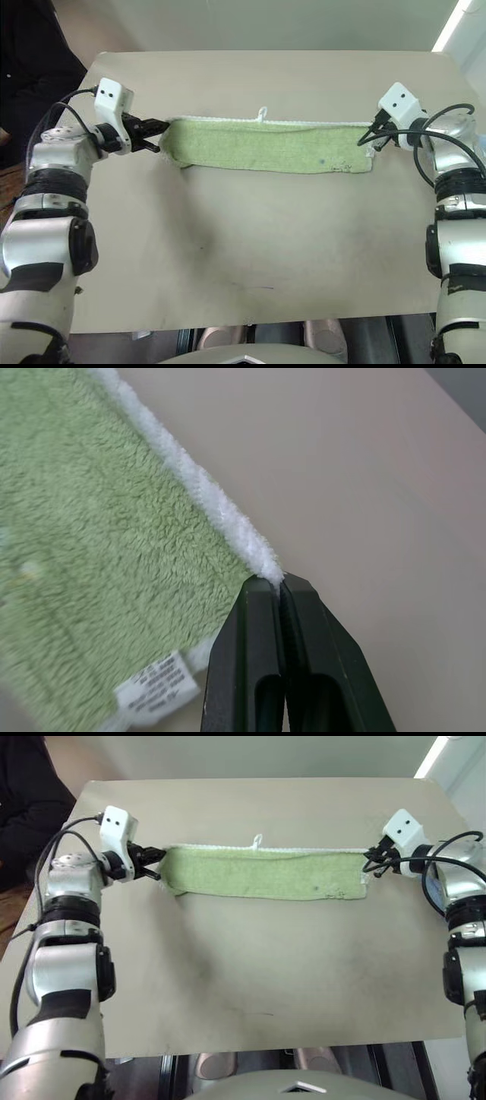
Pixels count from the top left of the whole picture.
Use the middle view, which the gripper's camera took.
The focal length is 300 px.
Query: what depth is the white label at pixel (x=155, y=680) at
Result: 3.7 in
Query: The white label at pixel (x=155, y=680) — how wide is it in reality?
Result: 0.6 in
Query: What is the real-world size of the white label at pixel (x=155, y=680) at its longest?
Result: 1.0 in
